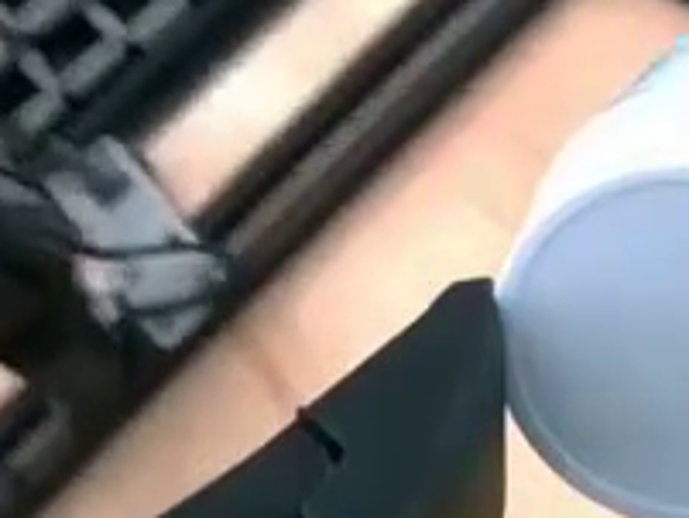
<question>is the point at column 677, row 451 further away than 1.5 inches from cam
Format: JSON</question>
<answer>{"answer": true}</answer>
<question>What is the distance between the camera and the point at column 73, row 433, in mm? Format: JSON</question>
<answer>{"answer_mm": 646}</answer>
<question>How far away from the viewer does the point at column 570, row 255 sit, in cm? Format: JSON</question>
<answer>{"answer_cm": 9.0}</answer>
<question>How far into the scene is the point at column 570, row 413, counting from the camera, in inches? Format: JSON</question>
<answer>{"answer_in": 3.7}</answer>
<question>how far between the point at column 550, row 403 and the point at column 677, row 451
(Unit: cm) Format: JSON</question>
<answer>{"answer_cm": 1.1}</answer>
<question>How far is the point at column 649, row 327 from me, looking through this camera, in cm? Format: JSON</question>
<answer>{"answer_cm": 8.9}</answer>
